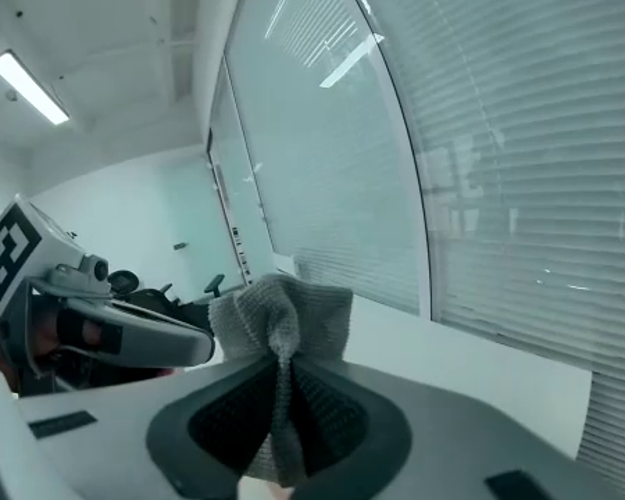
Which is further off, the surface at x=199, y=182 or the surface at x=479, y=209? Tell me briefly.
That's the surface at x=199, y=182.
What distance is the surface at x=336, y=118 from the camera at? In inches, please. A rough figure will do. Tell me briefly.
The depth is 22 in.
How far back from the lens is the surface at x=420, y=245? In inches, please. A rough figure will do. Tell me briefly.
19 in or so.
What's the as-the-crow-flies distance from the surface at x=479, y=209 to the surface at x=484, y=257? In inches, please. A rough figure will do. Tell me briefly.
I'd say 4 in.
